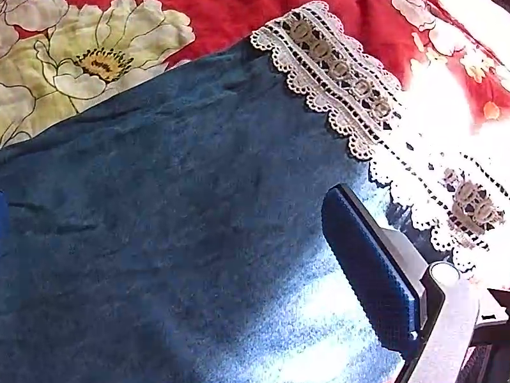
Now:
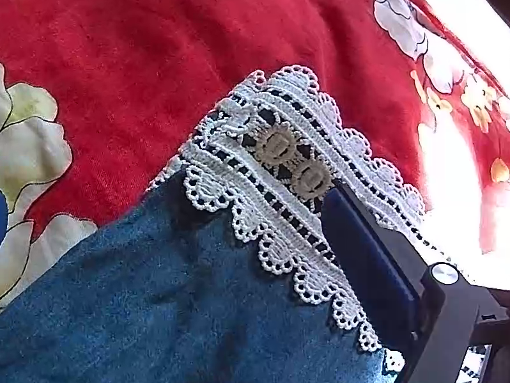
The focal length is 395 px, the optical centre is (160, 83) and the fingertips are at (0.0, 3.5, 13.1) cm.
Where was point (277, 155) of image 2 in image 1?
[302, 36]
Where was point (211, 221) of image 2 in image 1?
[262, 56]
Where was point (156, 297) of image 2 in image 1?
[227, 86]
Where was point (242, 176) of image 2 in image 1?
[280, 39]
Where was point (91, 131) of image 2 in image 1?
[207, 30]
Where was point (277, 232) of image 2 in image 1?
[299, 73]
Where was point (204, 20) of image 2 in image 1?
out of view
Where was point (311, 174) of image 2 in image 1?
[320, 48]
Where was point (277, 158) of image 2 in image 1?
[301, 38]
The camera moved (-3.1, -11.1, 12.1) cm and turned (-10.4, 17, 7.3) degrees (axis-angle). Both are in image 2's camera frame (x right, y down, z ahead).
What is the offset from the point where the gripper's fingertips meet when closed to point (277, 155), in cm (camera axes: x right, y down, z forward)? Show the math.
In image 1: (302, 36)
Lens distortion: small
With the camera's turn undone = (302, 36) rotated by (10.4, -17, -7.3) degrees = (171, -45)
Parallax in y = -45 − 155 = -200 px
Pixels from centre = -45 − 83 = -128 px
Depth = (focal length × move down − pixels from centre × move ahead) ÷ parallax = (395 × (-11.1) − (-128) × 12.1) ÷ (-200) = (-4384.5 − (-1548.8)) ÷ (-200) = -2835.7 ÷ (-200) = 14.2 cm
Right of the camera ≈ 4.4 cm
Down from the camera ≈ 2.7 cm
From the fingertips = (right, down, depth) − fingertips = (4.4, 2.7, 14.2) − (0.0, 3.5, 13.1) = (4.4, -0.8, 1.1) cm
Would closing now pinch that exact spot? maybe
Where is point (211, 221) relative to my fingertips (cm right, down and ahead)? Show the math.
In image 1: (262, 56)
Lens distortion: small
With the camera's turn undone = (262, 56) rotated by (10.4, -17, -7.3) degrees = (135, -22)
Parallax in y = -22 − 221 = -243 px
Pixels from centre = -22 − 83 = -105 px
Depth = (focal length × move down − pixels from centre × move ahead) ÷ parallax = (395 × (-11.1) − (-105) × 12.1) ÷ (-243) = (-4384.5 − (-1270.5)) ÷ (-243) = -3114 ÷ (-243) = 12.8 cm
Right of the camera ≈ 1.7 cm
Down from the camera ≈ 4.7 cm
From the fingertips = (right, down, depth) − fingertips = (1.7, 4.7, 12.8) − (0.0, 3.5, 13.1) = (1.7, 1.2, -0.3) cm
Would closing now pinch that exact spot? maybe
